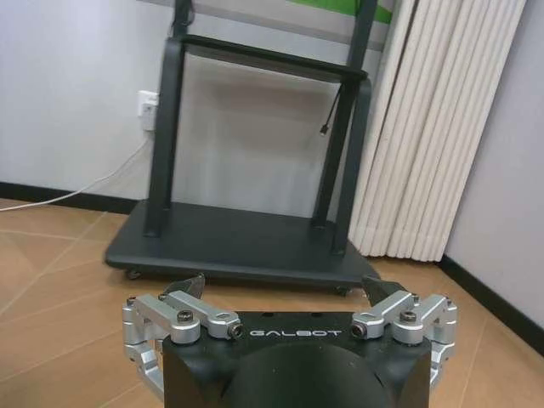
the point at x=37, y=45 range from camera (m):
1.011
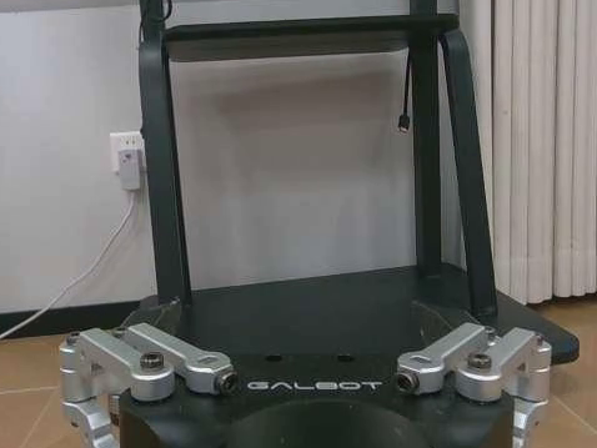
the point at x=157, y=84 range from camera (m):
0.755
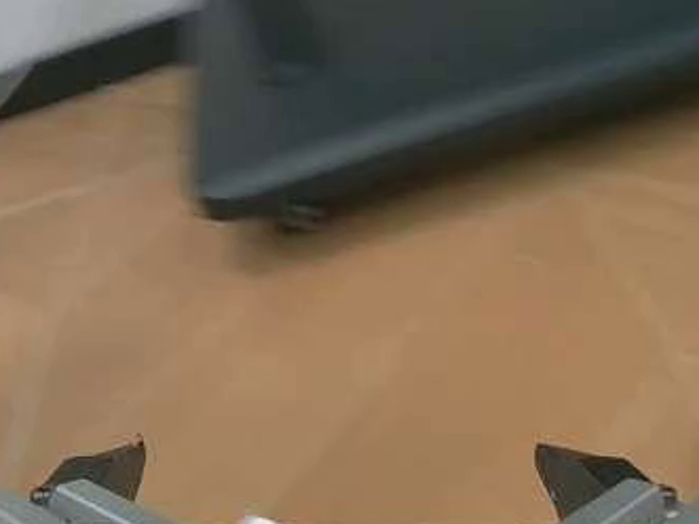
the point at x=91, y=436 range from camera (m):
0.513
